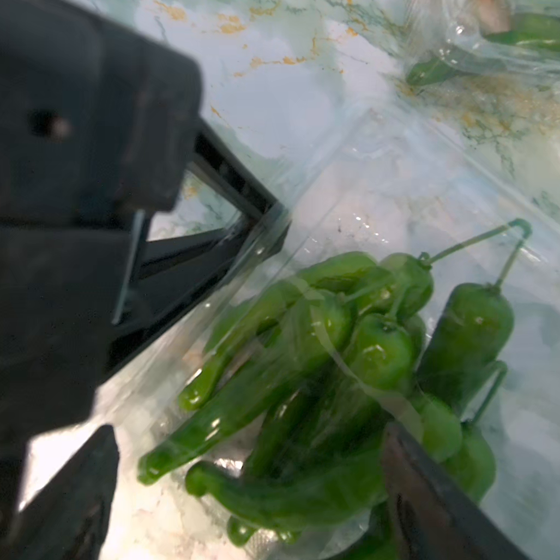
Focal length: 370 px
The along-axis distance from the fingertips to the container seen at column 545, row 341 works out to 8 centimeters.
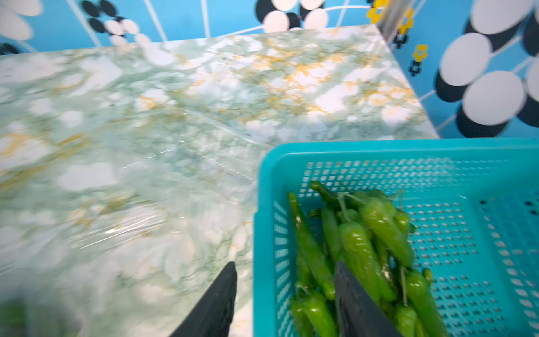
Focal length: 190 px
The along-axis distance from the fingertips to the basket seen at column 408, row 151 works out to 12 centimeters.
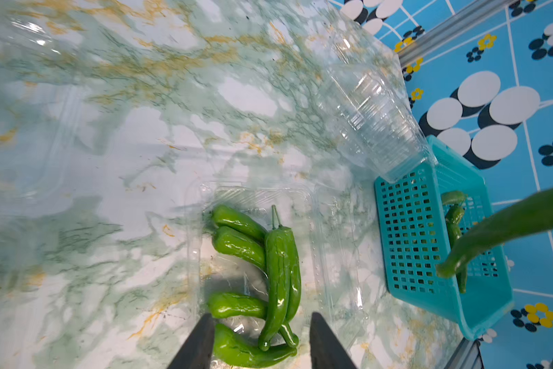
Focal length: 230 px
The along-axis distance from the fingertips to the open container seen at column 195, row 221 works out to 12 centimeters.
